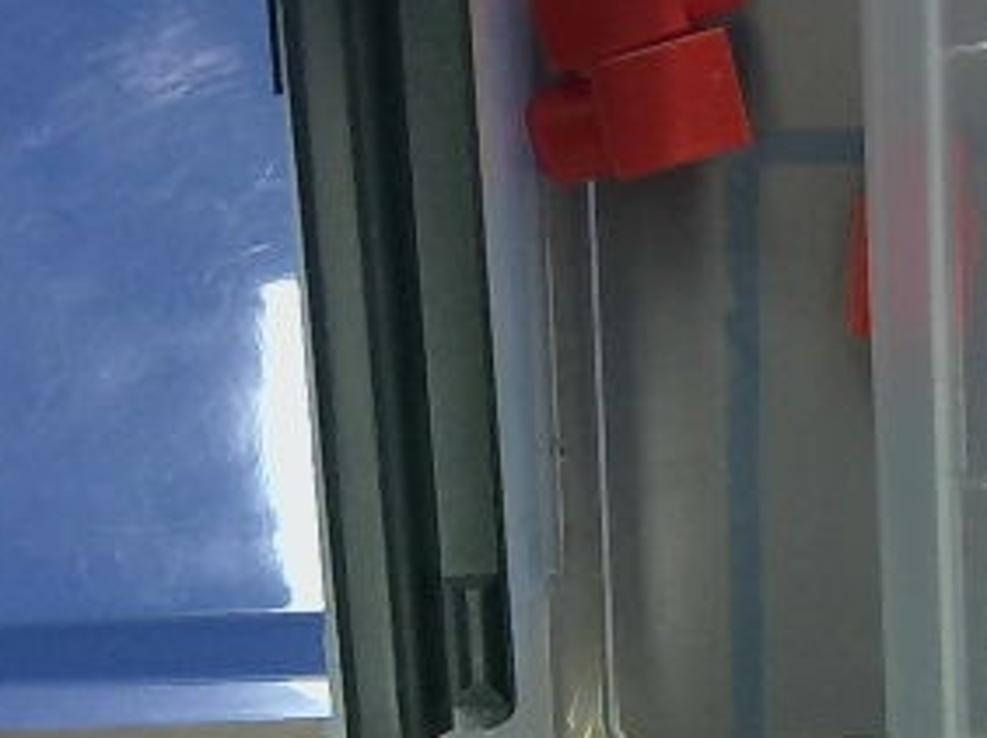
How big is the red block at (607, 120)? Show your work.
Real span ≈ 5.5 cm
Endpoints: (532, 140), (735, 86)
Span in pixels = √((735 - 532)² + (140 - 86)²) = 210 px
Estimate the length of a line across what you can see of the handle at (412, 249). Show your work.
Real span ≈ 3.1 cm
Endpoints: (307, 257), (482, 245)
Span in pixels = √((482 - 307)² + (257 - 245)²) = 175 px
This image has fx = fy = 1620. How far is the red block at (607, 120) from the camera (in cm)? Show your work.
Distance from the camera = focal length × real span / span in pixels = 1620 × 5.5 / 210 = 42.4 cm
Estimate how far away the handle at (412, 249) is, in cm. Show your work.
Distance from the camera = focal length × real span / span in pixels = 1620 × 3.1 / 175 = 28.7 cm
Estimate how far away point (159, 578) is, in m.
0.483
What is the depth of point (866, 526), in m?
0.484
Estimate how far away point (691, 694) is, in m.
0.493
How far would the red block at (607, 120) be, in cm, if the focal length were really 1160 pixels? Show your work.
Distance from the camera = focal length × real span / span in pixels = 1160 × 5.5 / 210 = 30.4 cm
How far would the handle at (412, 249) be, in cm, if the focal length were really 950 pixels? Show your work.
Distance from the camera = focal length × real span / span in pixels = 950 × 3.1 / 175 = 16.8 cm
